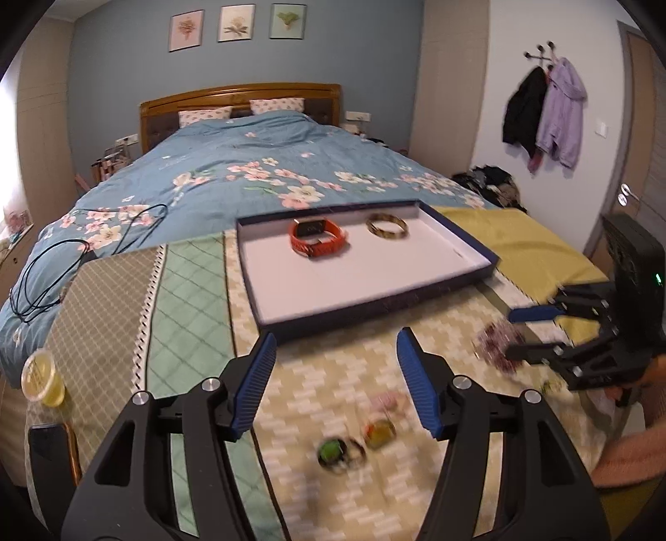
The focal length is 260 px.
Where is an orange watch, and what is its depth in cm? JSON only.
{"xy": [301, 229], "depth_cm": 33.1}
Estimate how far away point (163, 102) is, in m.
1.450
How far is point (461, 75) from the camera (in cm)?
156.2
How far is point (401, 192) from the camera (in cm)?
76.8
